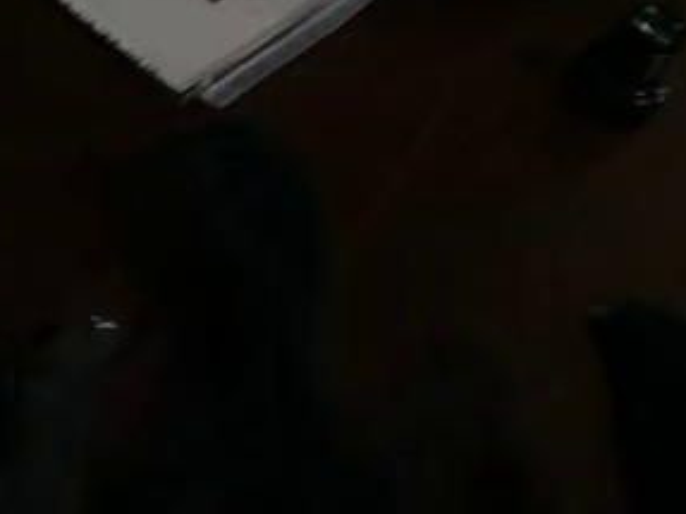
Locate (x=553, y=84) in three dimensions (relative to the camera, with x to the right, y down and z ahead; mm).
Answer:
(38, -32, 182)

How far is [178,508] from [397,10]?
0.11 m

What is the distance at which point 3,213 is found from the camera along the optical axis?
139 mm

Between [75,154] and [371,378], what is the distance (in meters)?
0.06

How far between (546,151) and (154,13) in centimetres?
7.3

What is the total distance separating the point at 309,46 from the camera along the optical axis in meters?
0.17

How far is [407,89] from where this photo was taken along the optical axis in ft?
0.57

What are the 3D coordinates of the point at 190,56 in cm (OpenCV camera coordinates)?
(-2.7, -3.5, 16.7)

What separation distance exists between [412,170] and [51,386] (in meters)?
0.09

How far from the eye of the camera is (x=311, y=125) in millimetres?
162

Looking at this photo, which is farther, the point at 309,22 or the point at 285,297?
the point at 309,22

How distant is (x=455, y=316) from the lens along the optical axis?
0.15m

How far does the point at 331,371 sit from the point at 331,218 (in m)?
0.03

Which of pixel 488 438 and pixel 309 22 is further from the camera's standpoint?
pixel 309 22

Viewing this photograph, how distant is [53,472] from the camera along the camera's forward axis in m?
0.08

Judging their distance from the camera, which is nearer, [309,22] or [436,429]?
[436,429]

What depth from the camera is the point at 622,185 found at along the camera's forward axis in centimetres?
17.1

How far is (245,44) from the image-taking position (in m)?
0.17

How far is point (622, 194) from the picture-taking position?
0.557 ft

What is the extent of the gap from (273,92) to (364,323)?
0.05 m

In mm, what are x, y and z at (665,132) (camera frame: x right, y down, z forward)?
(58, -23, 182)
